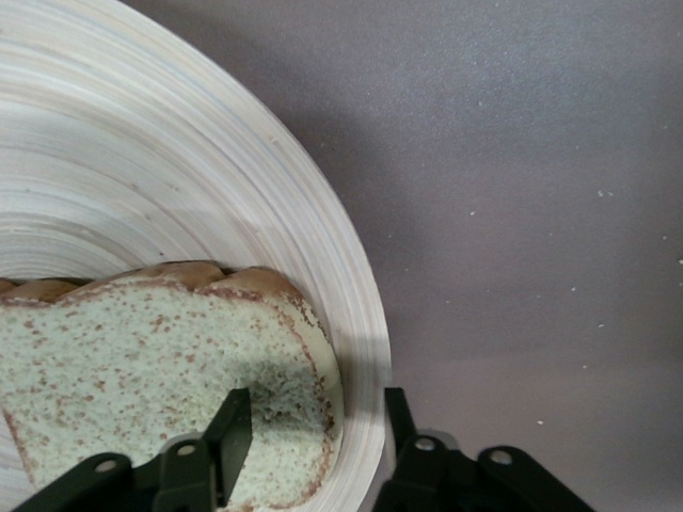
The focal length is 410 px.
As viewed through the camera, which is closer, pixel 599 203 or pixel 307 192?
pixel 307 192

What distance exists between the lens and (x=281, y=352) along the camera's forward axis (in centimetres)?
15.0

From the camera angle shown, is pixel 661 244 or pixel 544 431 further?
pixel 544 431

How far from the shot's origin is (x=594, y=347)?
0.214 m

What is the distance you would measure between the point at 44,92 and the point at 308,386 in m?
0.140

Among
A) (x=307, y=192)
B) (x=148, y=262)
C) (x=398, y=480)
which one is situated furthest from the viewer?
(x=148, y=262)

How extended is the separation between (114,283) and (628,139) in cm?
21.7

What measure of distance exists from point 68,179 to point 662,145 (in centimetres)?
24.8

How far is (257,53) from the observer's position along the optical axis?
6.38 inches

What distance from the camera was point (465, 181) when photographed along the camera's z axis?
182 mm

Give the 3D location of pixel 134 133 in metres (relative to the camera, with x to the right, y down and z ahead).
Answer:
(-0.074, -0.044, 0.145)

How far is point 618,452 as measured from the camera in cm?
23.8

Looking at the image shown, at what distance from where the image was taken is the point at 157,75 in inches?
5.24

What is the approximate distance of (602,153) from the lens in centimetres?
18.1

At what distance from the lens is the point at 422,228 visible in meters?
0.188

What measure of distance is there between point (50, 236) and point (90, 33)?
0.082 m

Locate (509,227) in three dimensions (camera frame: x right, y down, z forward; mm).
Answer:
(76, -14, 190)
